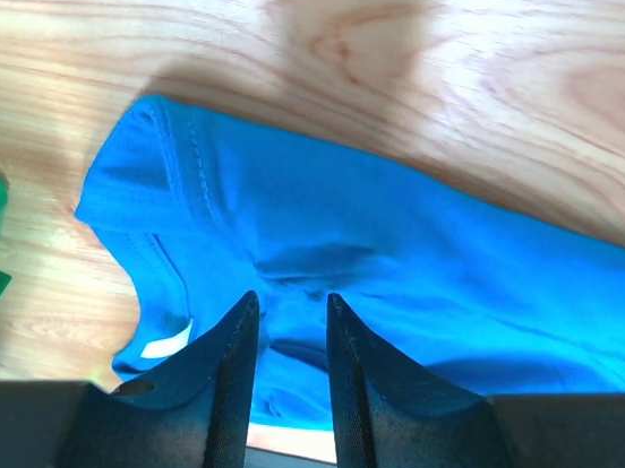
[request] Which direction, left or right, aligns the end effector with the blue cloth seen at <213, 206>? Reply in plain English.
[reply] In the photo, the blue cloth seen at <213, 206> is found to the left of the gripper.
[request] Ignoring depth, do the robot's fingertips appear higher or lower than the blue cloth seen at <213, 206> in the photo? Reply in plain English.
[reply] The robot's fingertips are lower in the photo.
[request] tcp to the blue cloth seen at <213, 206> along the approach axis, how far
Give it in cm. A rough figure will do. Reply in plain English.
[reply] In the gripper's forward direction, the gap from the tips to the blue cloth seen at <213, 206> measures 1 centimetre.
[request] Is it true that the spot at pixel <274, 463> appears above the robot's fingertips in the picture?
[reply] No.
